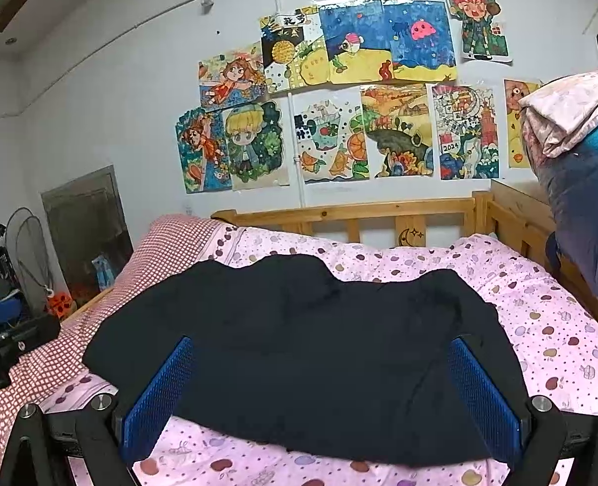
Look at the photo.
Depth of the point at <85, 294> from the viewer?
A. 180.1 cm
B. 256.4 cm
A
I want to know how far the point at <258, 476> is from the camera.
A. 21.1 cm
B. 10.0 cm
A
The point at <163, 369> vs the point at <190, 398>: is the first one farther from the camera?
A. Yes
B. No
B
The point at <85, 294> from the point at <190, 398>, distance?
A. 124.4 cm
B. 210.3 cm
B
